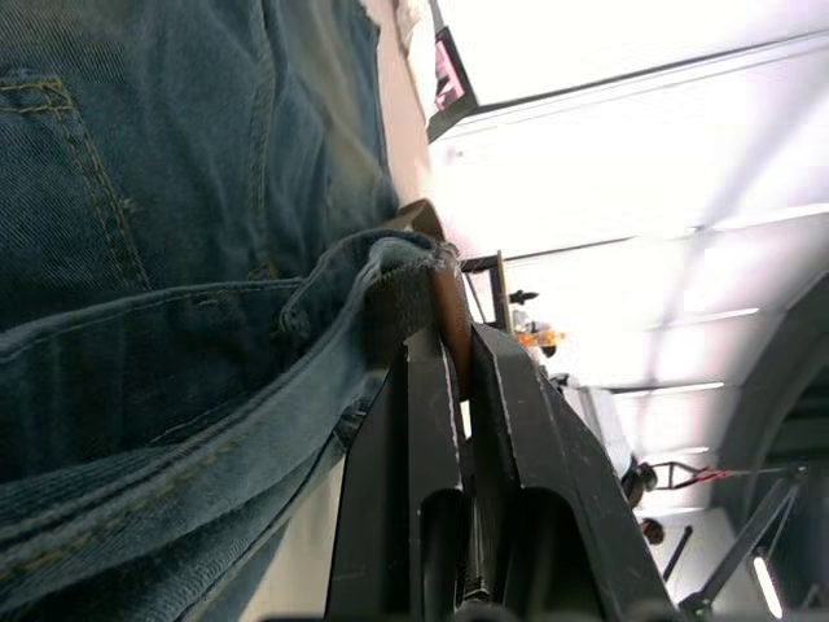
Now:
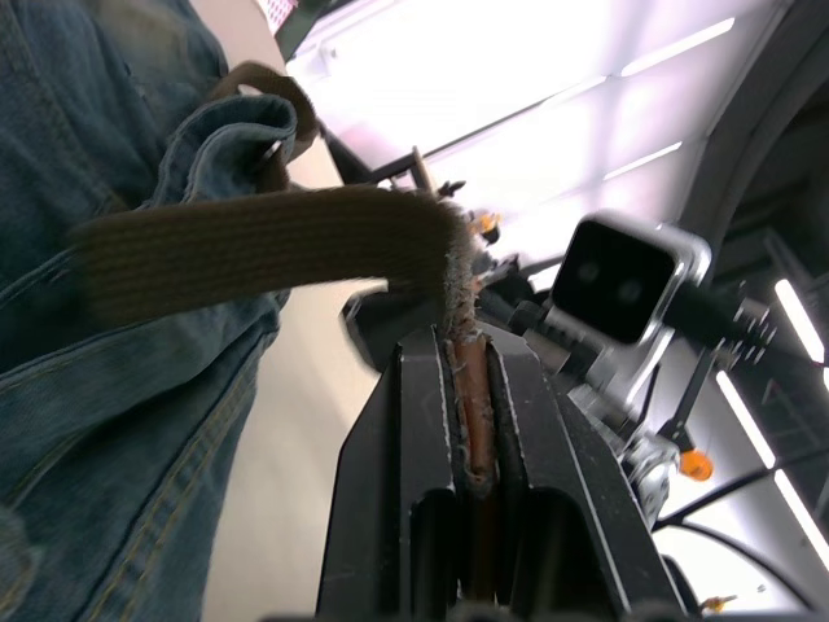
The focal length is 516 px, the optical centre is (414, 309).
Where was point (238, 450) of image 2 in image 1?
hidden
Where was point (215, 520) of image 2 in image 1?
hidden
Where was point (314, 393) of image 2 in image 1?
hidden
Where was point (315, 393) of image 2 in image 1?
hidden
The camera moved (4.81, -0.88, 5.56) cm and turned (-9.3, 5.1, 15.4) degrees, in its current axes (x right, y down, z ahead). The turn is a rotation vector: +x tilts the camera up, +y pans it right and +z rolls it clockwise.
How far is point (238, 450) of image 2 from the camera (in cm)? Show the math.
Match in image 1: hidden, so can't triangulate
Depth by eye ≈ 24.4 cm
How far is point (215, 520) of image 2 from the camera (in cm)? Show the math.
Match in image 1: hidden, so can't triangulate
Depth by eye ≈ 21.2 cm
